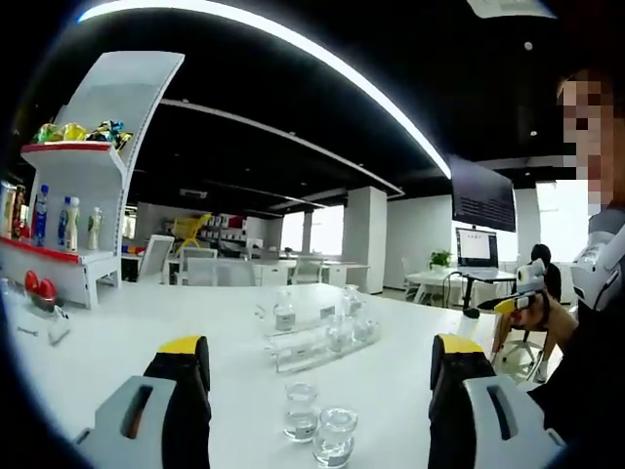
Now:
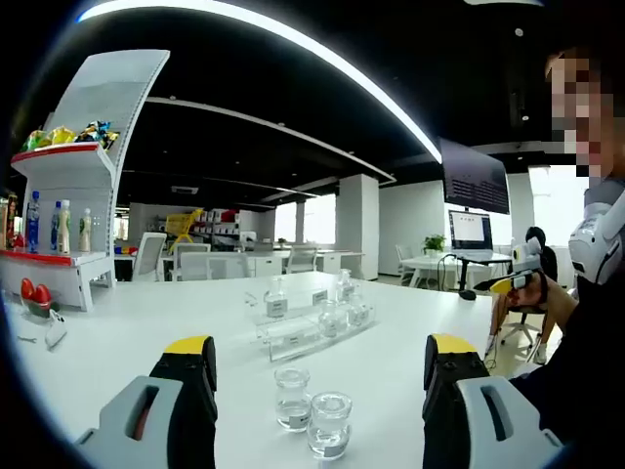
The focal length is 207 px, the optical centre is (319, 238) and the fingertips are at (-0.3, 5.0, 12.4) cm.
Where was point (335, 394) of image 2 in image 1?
[343, 408]
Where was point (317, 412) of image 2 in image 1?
[325, 425]
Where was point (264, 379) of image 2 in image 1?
[270, 389]
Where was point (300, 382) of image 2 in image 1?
[309, 396]
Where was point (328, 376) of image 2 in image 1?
[334, 389]
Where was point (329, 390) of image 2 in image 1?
[336, 404]
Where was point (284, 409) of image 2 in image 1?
[291, 420]
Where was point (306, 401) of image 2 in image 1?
[313, 413]
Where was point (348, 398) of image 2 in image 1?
[354, 412]
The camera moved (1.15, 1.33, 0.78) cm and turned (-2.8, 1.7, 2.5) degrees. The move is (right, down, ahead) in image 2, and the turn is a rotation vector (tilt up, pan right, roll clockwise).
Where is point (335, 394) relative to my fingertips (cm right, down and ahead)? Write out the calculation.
Same point in image 1: (343, 408)
Lens distortion: too large to triangulate
Depth ≈ 15.7 cm
Right of the camera ≈ 1.6 cm
Down from the camera ≈ 15.0 cm
From the fingertips = (right, down, depth) - fingertips = (1.6, 15.0, 15.7) - (-0.3, 5.0, 12.4) = (1.9, 10.0, 3.3) cm
Between the fingers? no
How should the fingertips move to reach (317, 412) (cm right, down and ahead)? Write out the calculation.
Same point in image 1: (325, 425)
Lens distortion: too large to triangulate
Depth ≈ 13.5 cm
Right of the camera ≈ -0.1 cm
Down from the camera ≈ 15.5 cm
From the fingertips = (right, down, depth) - fingertips = (-0.1, 15.5, 13.5) - (-0.3, 5.0, 12.4) = (0.2, 10.5, 1.1) cm
Between the fingers? no
